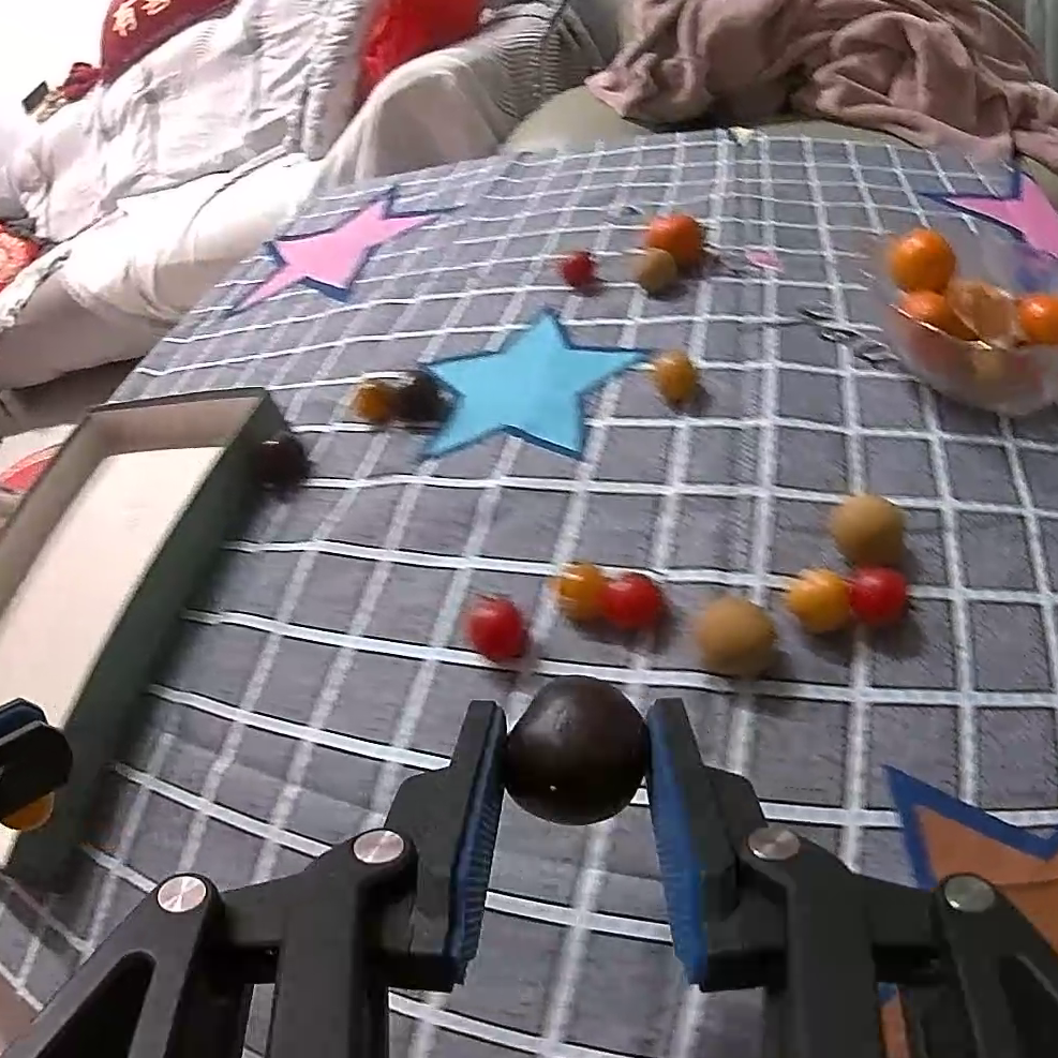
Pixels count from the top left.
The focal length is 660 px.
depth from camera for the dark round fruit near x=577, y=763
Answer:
Around 10.6 cm.
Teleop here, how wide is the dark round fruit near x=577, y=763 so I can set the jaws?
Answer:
Around 2.4 cm.
